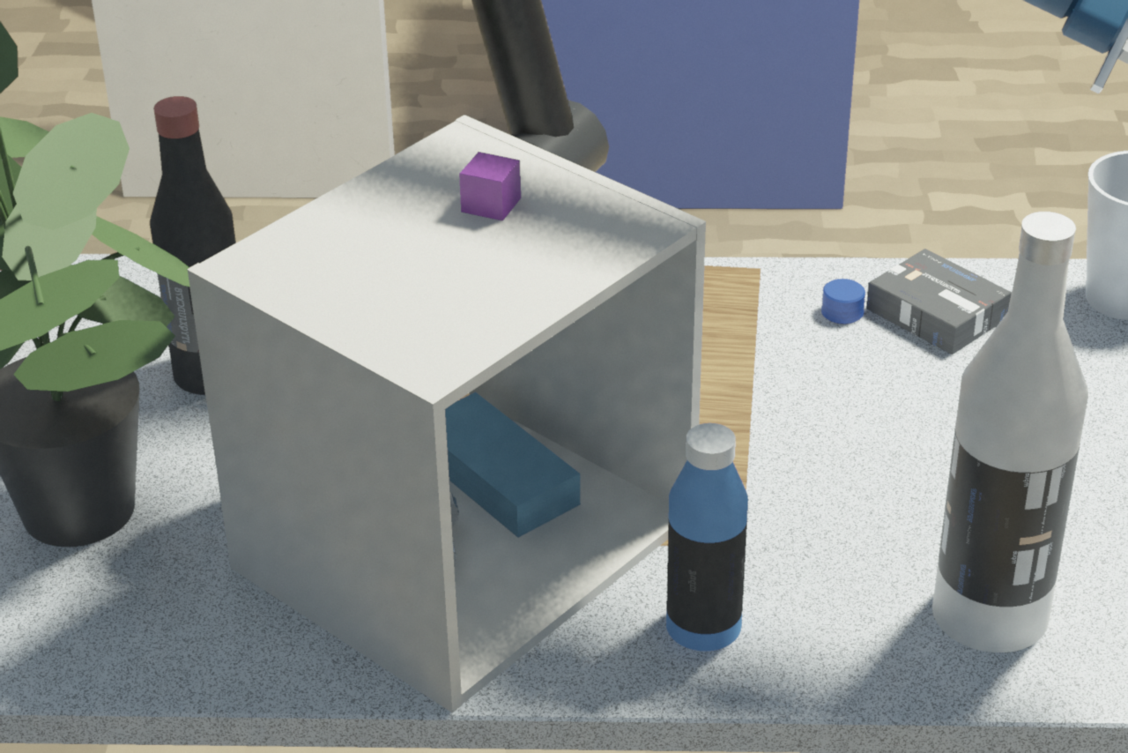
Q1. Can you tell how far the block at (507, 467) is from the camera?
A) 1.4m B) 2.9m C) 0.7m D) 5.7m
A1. A

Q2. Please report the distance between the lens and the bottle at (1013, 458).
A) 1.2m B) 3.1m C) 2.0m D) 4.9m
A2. A

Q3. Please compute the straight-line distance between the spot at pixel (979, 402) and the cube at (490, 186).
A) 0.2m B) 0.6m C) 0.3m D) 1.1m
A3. C

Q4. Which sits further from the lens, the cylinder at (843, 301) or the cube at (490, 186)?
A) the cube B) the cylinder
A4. B

